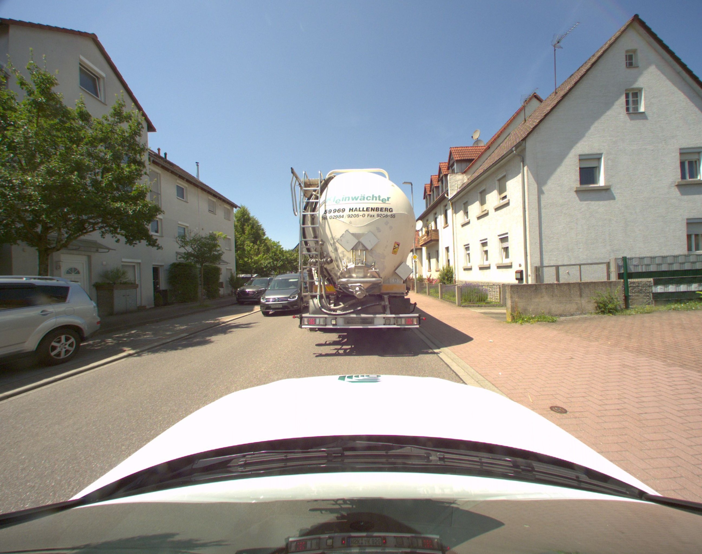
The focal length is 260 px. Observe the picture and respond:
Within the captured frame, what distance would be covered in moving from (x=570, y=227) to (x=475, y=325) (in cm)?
740

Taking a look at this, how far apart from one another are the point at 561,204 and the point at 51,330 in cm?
1597

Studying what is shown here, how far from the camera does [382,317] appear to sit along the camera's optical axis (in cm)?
518

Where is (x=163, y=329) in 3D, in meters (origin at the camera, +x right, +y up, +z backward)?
(-6.22, -1.74, -8.50)

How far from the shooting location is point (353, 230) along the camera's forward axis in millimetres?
5126

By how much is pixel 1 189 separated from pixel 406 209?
29.1 ft

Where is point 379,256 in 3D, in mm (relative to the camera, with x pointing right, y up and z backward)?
(471, 379, -5244)

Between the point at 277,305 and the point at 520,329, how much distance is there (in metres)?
8.91

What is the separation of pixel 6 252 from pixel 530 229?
61.8ft

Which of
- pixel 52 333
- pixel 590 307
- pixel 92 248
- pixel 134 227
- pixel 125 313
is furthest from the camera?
pixel 125 313

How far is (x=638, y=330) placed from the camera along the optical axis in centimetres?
542

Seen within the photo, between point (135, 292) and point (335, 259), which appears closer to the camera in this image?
point (335, 259)

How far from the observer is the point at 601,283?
733cm

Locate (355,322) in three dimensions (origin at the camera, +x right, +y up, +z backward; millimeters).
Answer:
(-5, -909, -5179)

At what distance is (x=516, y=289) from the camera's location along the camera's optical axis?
7426mm

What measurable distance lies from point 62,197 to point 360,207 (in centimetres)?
675

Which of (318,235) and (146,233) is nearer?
(318,235)

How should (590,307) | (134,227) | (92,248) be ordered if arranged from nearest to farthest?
(590,307) → (134,227) → (92,248)

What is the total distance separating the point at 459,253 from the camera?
742 inches

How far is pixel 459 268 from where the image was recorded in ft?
62.0

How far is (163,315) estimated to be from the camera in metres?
10.7

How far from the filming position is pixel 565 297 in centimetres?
735
